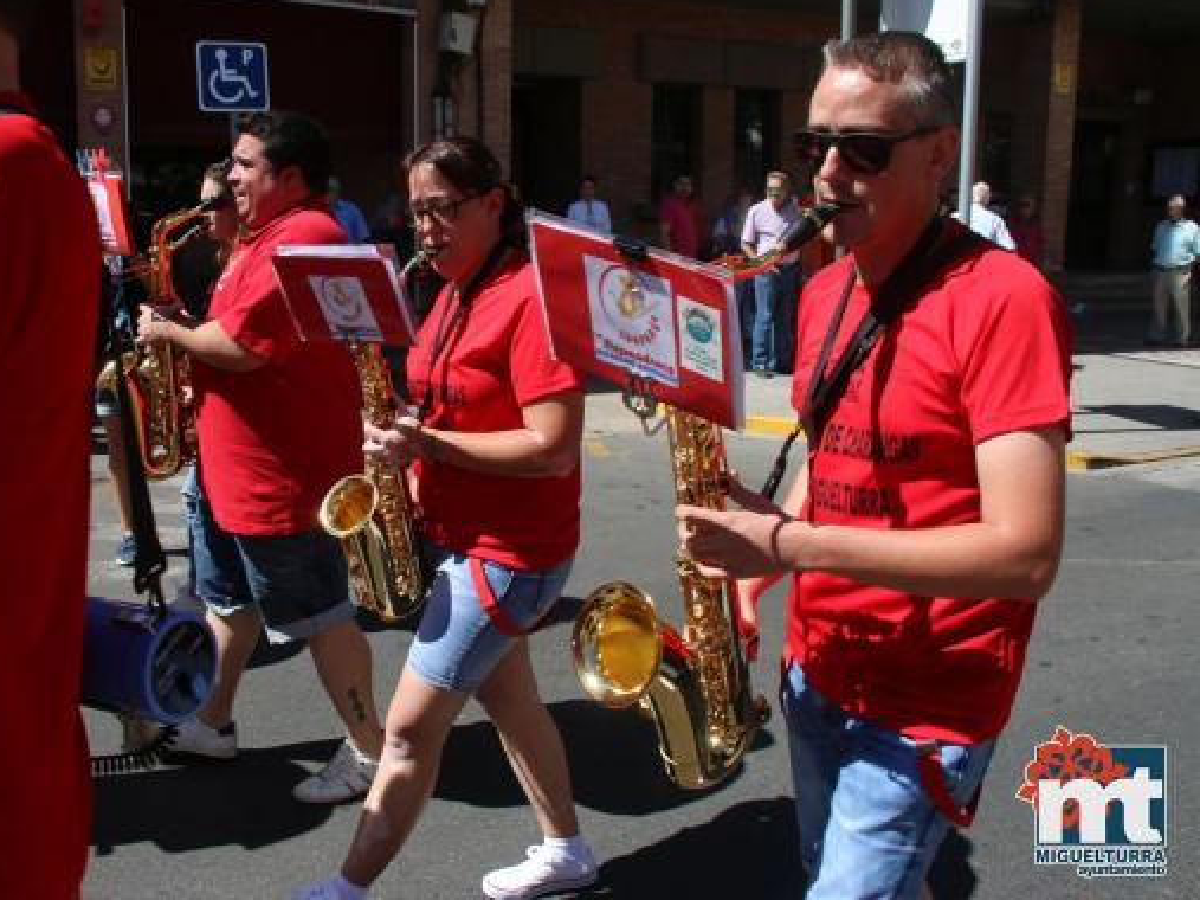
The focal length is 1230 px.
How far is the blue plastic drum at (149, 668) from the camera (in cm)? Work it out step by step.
Opposite edges: (82, 661), (216, 661)
True size ≈ 17.7 cm
Size in the image = 216 − 82 = 134 px
Depth = focal length × true size / size in the image = 1230 × 17.7 / 134 = 162.5 cm
